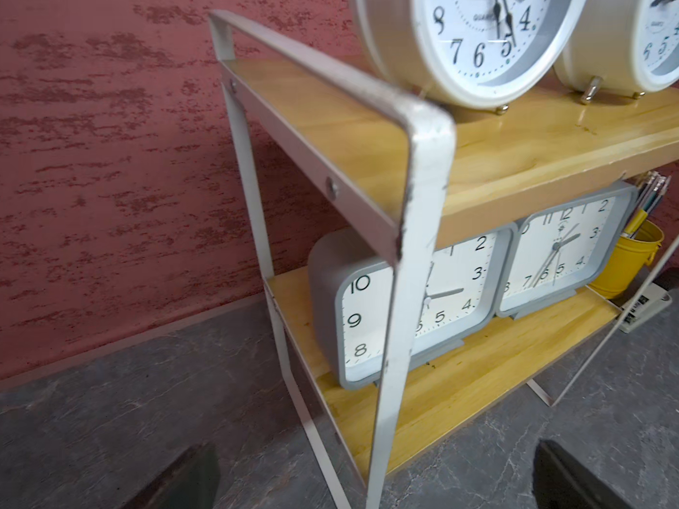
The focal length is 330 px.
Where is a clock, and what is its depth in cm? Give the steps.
Pixel: (468, 43)
Edge pixels: (363, 46), (563, 46)
Size in the image = 563 - 363 = 200 px
Actual size ≈ 8.1 cm
Distance from the camera = focal length · actual size / size in the image = 330 · 8.1 / 200 = 13.4 cm
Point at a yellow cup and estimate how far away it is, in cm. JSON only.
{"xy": [636, 252], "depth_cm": 52.1}
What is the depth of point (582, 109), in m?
0.183
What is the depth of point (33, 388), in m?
0.391
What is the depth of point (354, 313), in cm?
20.8
